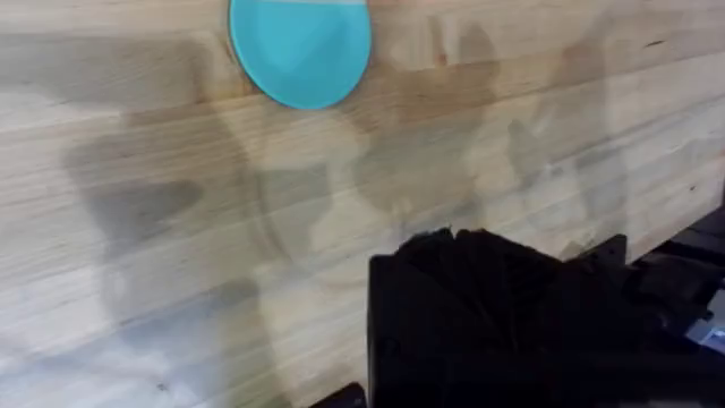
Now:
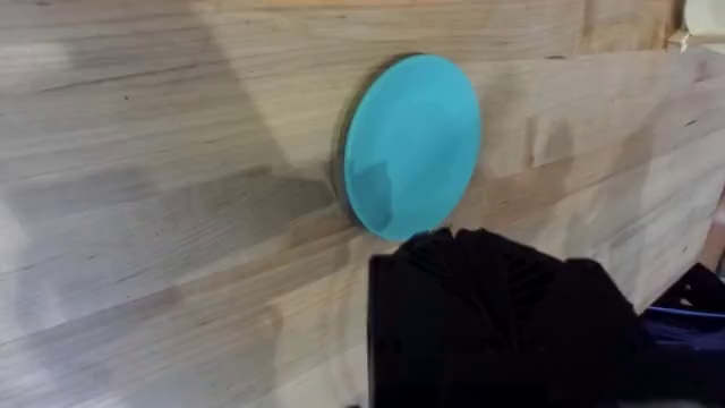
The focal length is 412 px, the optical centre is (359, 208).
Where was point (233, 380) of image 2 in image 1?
[159, 213]
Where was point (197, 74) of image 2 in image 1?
out of view
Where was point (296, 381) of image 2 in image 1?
[221, 229]
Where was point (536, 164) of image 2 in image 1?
[450, 63]
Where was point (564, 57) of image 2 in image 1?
out of view
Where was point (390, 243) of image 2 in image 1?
[297, 111]
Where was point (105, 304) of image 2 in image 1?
[40, 122]
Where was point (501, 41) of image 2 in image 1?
out of view
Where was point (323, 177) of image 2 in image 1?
[216, 44]
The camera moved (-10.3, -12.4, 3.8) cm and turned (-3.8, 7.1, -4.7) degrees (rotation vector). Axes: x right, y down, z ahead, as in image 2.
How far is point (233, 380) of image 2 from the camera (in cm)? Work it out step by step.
Same point in image 1: (159, 213)
Lens distortion: small
Corrected for the turn = (159, 213) rotated by (3.8, -7.1, 4.7) degrees = (92, 165)
Parallax in y = 165 - 380 = -215 px
Pixels from centre = 165 - 208 = -43 px
Depth = (focal length * move down - pixels from centre * move ahead) / parallax = (412 * (-12.4) - (-43) * 3.8) / (-215) = (-5108.8 - (-163.4)) / (-215) = -4945.4 / (-215) = 23.0 cm
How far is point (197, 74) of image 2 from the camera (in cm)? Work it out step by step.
Same point in image 1: out of view, so can't triangulate
Depth by eye: about 17.3 cm
